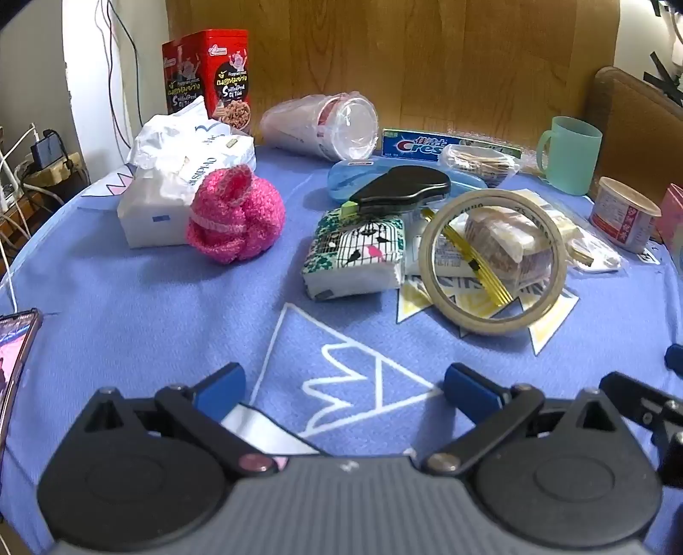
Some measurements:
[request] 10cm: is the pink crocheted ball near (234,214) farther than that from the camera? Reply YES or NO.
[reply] YES
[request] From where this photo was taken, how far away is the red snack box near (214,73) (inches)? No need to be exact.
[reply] 11in
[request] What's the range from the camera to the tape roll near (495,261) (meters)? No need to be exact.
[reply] 0.17m
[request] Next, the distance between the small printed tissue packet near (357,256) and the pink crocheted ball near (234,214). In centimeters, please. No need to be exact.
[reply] 8cm
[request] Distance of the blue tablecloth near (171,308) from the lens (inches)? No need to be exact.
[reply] 7in
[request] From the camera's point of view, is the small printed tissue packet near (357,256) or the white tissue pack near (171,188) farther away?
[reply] The white tissue pack
